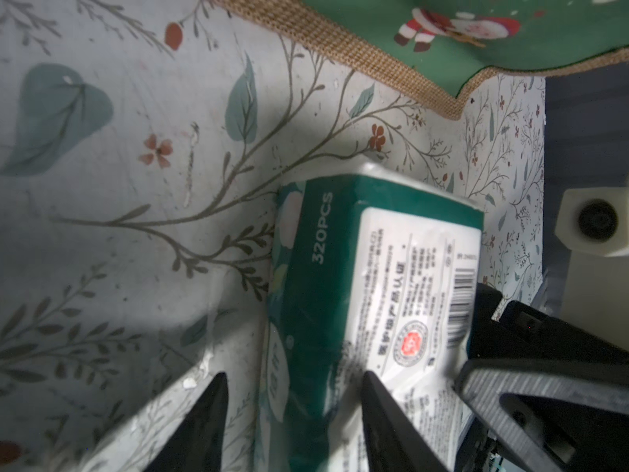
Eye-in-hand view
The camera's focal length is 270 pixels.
What distance along the pointing axis separates the jaws from the green-and-white pack? Answer: 1.1 centimetres
How far is the green-and-white pack from the tool's pointing line, up or down, in the wrist camera image? Answer: 4.9 centimetres up
Does aligning the hand with the green-and-white pack involve moving right? Reply YES or NO. Answer: YES
